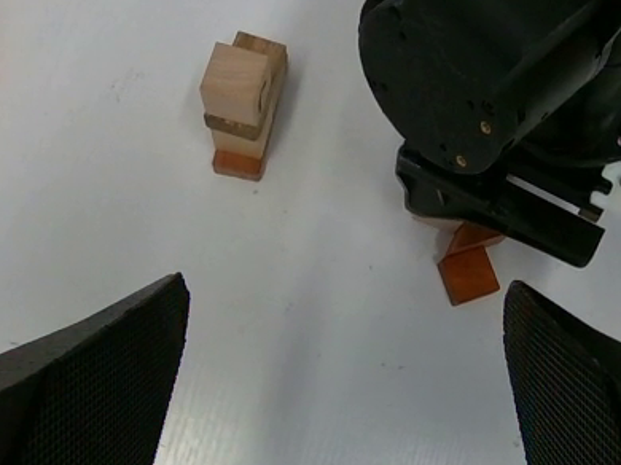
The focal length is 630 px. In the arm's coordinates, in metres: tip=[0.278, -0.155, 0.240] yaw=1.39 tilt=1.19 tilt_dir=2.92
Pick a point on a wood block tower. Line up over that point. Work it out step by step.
Wood block tower: at (242, 101)
Spot straight below the gripper: (316, 368)
Error right in the image ≈ -0.046 m
Error up in the image ≈ 0.127 m
Image right, in the arm's axes = (cos(yaw), sin(yaw)) = (cos(1.39), sin(1.39)) = (0.180, 0.984)
Image up, in the arm's axes = (-sin(yaw), cos(yaw)) = (-0.984, 0.180)
Move = error right × image right + error up × image up = -0.046 × (0.180, 0.984) + 0.127 × (-0.984, 0.180) = (-0.133, -0.022) m
New position = tip + move = (0.278, -0.155) + (-0.133, -0.022) = (0.145, -0.177) m
Distance to move = √((-0.133)² + (-0.022)²) = 0.135 m
Lined up before moving (within 0.02 m)? 0.135 ≥ 0.02, so no
